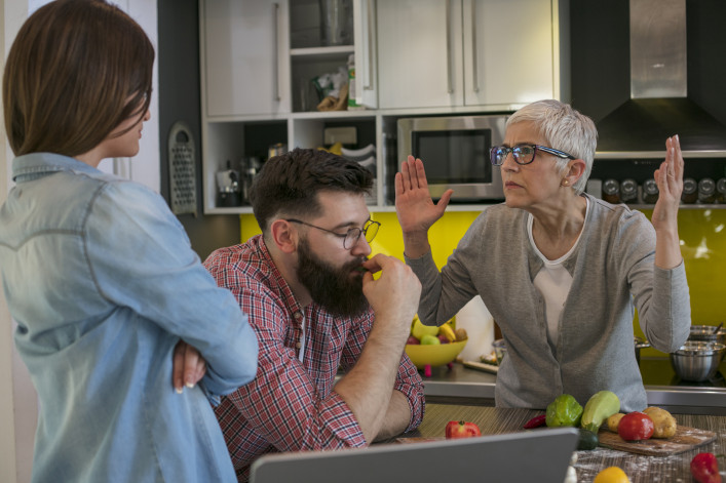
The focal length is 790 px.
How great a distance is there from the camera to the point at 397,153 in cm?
360

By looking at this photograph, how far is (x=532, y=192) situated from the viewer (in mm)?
2098

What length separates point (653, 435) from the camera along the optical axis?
5.55ft

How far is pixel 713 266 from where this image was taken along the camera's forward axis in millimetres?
3725

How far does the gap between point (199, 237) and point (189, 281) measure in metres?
2.79

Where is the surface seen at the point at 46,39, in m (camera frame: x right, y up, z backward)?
(-0.44, 0.28, -1.09)

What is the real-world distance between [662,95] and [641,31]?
0.30m

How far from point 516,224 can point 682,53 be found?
1748mm

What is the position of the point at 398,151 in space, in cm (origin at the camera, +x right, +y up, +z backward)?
(16, 41, -354)

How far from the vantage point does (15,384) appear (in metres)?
2.74

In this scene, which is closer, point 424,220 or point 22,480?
point 424,220

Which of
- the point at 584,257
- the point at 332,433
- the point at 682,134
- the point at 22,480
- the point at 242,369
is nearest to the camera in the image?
the point at 242,369

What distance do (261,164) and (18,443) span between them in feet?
5.75

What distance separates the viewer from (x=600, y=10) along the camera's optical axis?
3.76m

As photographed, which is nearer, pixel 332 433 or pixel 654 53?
pixel 332 433

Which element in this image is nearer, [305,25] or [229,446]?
[229,446]

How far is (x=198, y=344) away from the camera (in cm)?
112

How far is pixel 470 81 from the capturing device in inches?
136

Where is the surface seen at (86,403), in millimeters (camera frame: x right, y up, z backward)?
(-392, -230, -1116)

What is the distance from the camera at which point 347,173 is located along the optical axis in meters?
1.77

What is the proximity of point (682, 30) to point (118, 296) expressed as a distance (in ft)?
10.2

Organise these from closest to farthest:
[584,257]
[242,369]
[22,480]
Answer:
[242,369] < [584,257] < [22,480]

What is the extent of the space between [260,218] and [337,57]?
81.7 inches
